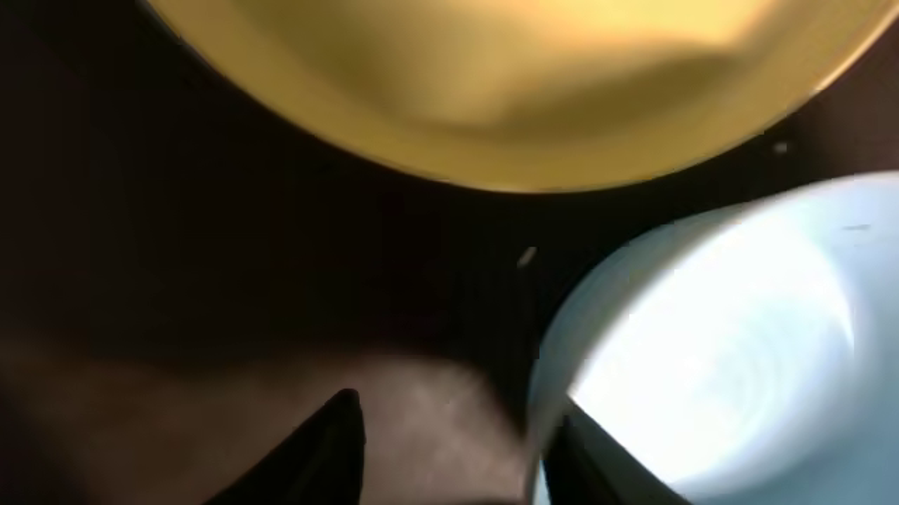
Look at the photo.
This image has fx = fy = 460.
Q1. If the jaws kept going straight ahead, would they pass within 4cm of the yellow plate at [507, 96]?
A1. nope

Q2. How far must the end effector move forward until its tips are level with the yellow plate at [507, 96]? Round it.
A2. 4cm along the approach axis.

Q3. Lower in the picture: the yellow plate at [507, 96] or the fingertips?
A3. In the picture, the fingertips appear lower than the yellow plate at [507, 96].

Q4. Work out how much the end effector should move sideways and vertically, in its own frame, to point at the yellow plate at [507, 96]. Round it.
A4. It's 1cm to the right and 6cm up in the gripper's frame.

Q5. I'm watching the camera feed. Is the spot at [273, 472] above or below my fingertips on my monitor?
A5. In the image, the spot at [273, 472] is below the fingertips.

